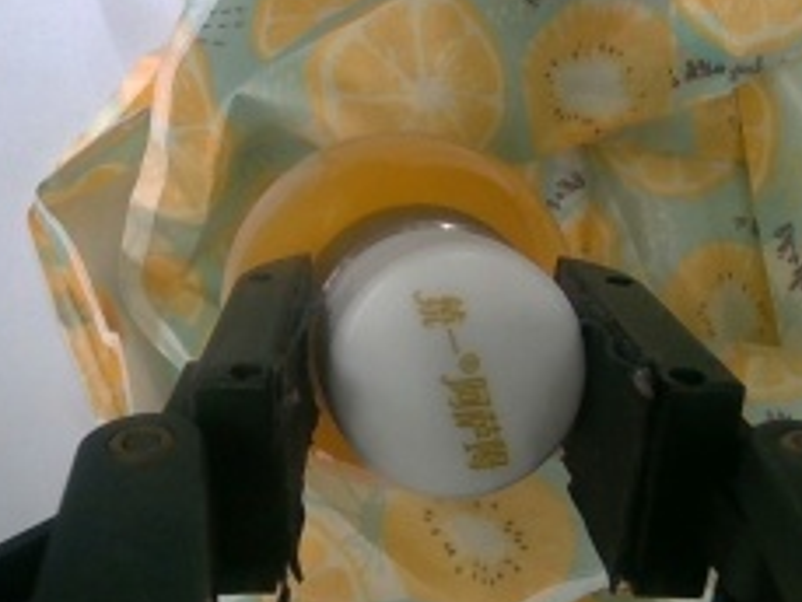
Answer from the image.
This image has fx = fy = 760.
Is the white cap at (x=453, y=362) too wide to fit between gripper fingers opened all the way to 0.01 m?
Yes
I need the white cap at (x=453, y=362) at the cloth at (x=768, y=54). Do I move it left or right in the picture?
Right
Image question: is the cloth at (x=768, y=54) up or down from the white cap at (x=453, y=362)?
Up
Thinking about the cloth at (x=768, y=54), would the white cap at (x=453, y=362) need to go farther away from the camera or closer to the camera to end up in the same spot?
Farther
